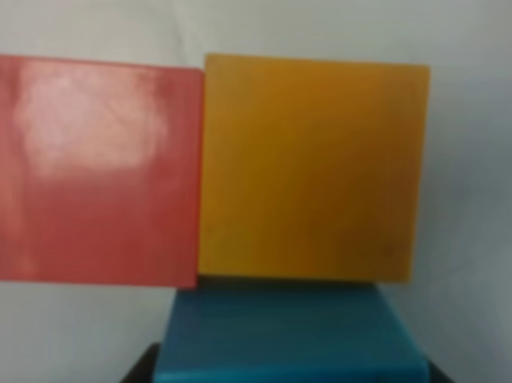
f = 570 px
Q: In the image, is the scattered orange block located at (313, 145) up or down from the blue cube located at (309, 367)?
a) up
b) down
A: a) up
Q: Would a 9 cm gap between the fingers be too small for the scattered orange block located at (313, 145)?
a) No
b) Yes
A: a) No
